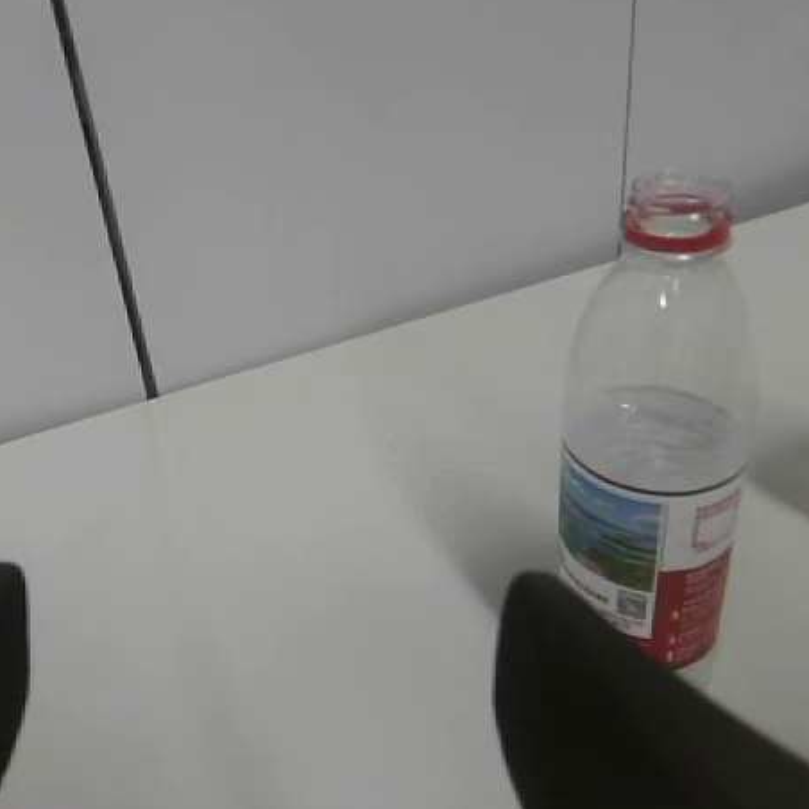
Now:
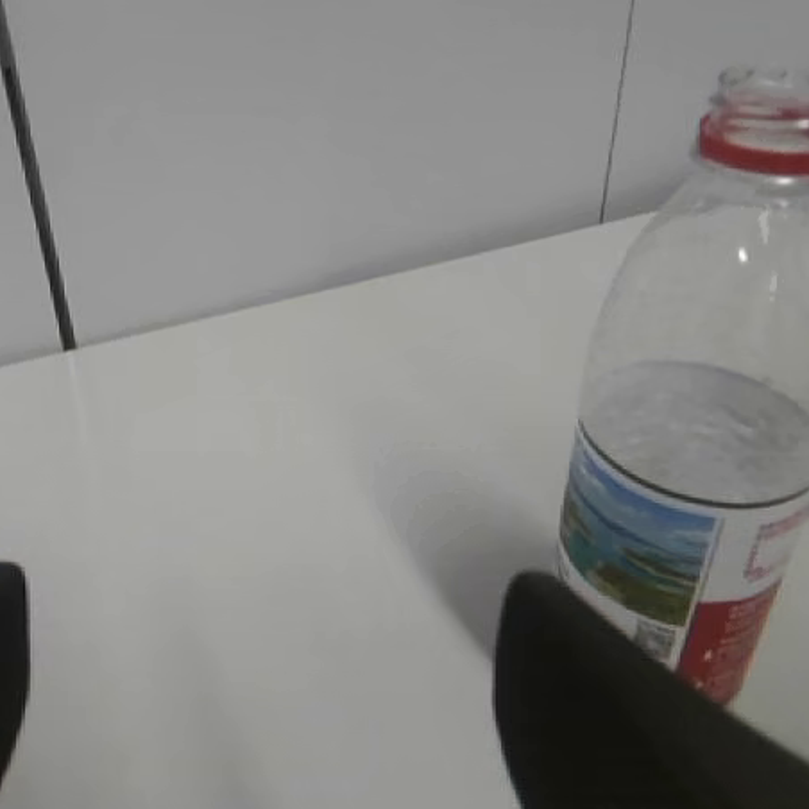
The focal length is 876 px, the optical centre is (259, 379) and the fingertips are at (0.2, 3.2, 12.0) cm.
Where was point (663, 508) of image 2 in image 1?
[624, 499]
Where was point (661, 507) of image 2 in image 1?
[622, 499]
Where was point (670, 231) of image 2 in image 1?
[614, 292]
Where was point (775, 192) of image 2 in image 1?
[679, 265]
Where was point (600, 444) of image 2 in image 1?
[576, 454]
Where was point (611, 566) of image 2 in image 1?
[593, 548]
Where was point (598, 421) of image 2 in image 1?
[574, 437]
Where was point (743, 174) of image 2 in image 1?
[655, 254]
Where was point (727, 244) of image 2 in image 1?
[651, 302]
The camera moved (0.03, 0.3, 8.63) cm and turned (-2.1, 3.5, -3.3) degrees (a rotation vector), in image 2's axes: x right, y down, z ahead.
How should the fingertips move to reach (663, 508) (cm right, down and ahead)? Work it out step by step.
Match in image 1: (624, 499)
Lens distortion: small
Corrected for the turn = (624, 499) rotated by (2.1, -3.5, 3.3) degrees = (555, 483)
Shift in x = 555 − 663 = -108 px
Pixels from centre = 555 − 259 = 296 px
Depth = (focal length × move right − pixels from centre × move ahead) / shift = (876 × 0.03 − 296 × 8.63) / (-108) = (26.28 − 2554.48) / (-108) = -2528.2 / (-108) = 23.4 cm
Right of the camera = (x − centre x) × depth / focal length = (663 − 259) × 23.4 / 876 = 10.8 cm
Down from the camera = (y − centre y) × depth / focal length = (508 − 379) × 23.4 / 876 = 3.4 cm
From the fingertips = (right, down, depth) − fingertips = (10.8, 3.4, 23.4) − (0.2, 3.2, 12.0) = (10.6, 0.2, 11.4) cm
Between the fingers? no
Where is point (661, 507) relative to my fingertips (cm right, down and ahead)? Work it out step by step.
Match in image 1: (622, 499)
Lens distortion: small
Corrected for the turn = (622, 499) rotated by (2.1, -3.5, 3.3) degrees = (553, 483)
Shift in x = 553 − 661 = -108 px
Pixels from centre = 553 − 259 = 294 px
Depth = (focal length × move right − pixels from centre × move ahead) / shift = (876 × 0.03 − 294 × 8.63) / (-108) = (26.28 − 2537.22) / (-108) = -2510.94 / (-108) = 23.2 cm
Right of the camera = (x − centre x) × depth / focal length = (661 − 259) × 23.2 / 876 = 10.6 cm
Down from the camera = (y − centre y) × depth / focal length = (507 − 379) × 23.2 / 876 = 3.4 cm
From the fingertips = (right, down, depth) − fingertips = (10.6, 3.4, 23.2) − (0.2, 3.2, 12.0) = (10.4, 0.2, 11.2) cm
Between the fingers? no
